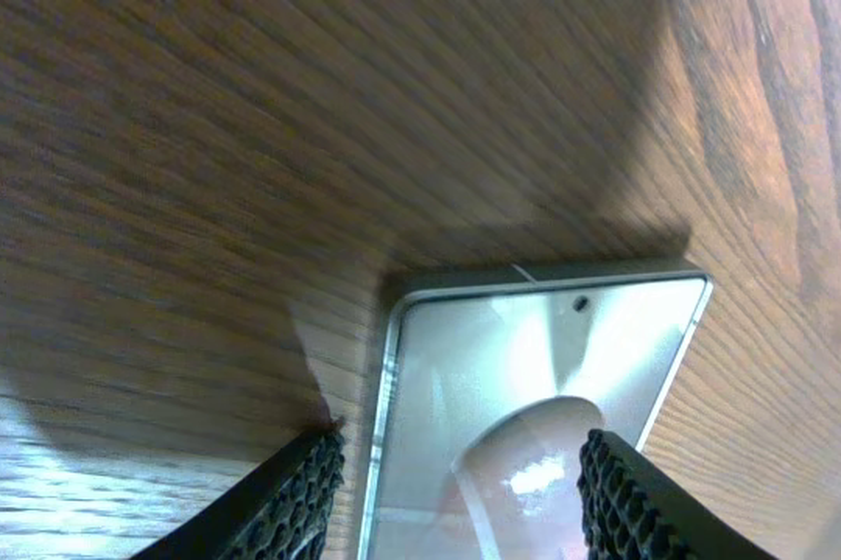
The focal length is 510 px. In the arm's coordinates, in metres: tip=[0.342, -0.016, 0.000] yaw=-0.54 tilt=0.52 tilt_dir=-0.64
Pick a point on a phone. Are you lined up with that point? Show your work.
Phone: at (511, 336)
Going straight down, the gripper lands at: (436, 434)
Error right in the picture ≈ 0.015 m
Error up in the picture ≈ 0.020 m
Picture right, in the arm's axes = (cos(yaw), sin(yaw)) = (cos(-0.54), sin(-0.54)) = (0.858, -0.514)
Picture up, in the arm's axes = (-sin(yaw), cos(yaw)) = (0.514, 0.858)
Move = error right · picture right + error up · picture up = 0.015 · (0.858, -0.514) + 0.020 · (0.514, 0.858) = (0.023, 0.009) m
Goal = tip + move = (0.342, -0.016) + (0.023, 0.009) = (0.365, -0.007) m
Distance to move = √(0.023² + 0.009²) = 0.025 m
Lined up (within 0.02 m)? 0.025 ≥ 0.02, so no
